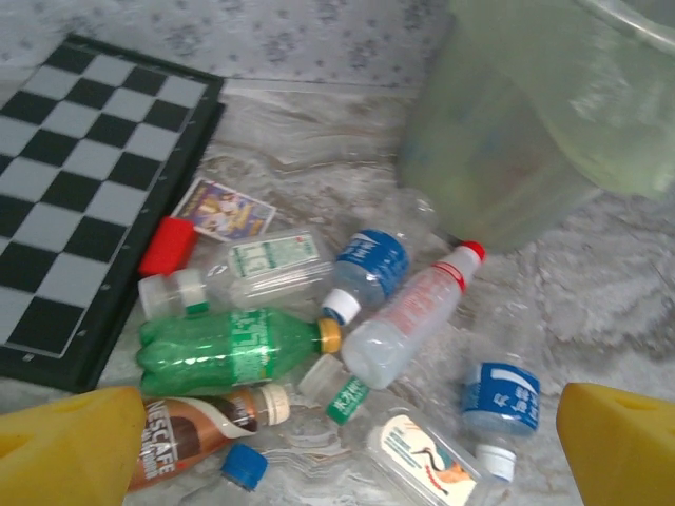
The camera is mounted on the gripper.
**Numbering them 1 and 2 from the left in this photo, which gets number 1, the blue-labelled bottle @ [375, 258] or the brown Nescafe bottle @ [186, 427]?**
the brown Nescafe bottle

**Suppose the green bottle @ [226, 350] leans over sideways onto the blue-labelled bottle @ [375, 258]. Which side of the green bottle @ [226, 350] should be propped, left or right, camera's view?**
right

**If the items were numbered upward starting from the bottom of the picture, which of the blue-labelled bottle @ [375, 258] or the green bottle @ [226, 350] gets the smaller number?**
the green bottle

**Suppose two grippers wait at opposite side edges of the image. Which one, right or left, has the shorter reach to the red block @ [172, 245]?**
left

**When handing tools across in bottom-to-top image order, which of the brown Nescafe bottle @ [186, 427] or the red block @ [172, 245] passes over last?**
the red block

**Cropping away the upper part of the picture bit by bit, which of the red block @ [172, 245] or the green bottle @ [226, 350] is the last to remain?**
the green bottle

